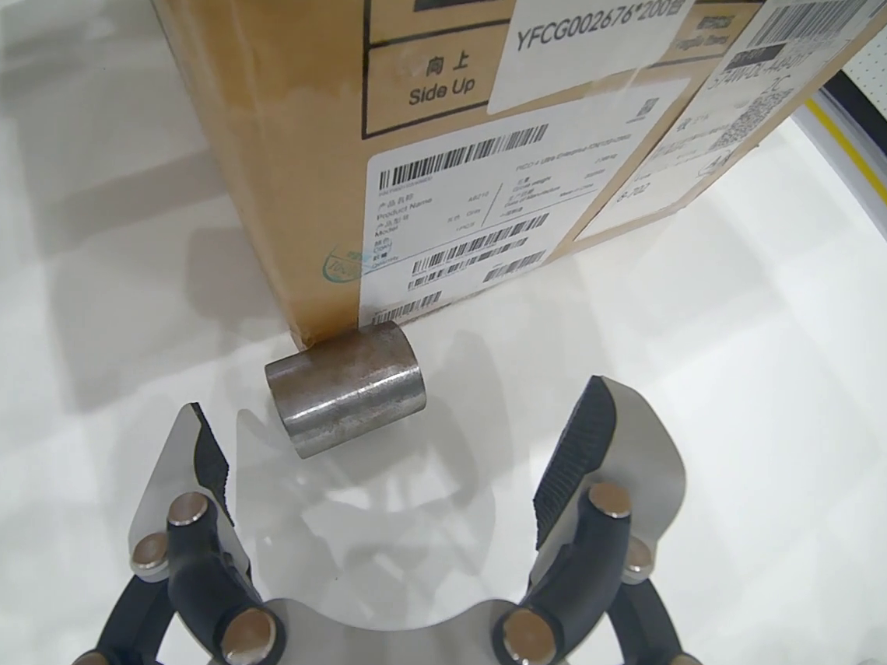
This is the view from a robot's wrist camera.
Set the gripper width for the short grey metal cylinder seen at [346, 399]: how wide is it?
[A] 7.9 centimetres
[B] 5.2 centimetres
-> B
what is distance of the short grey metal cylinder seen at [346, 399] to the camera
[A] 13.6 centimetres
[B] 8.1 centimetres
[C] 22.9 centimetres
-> A
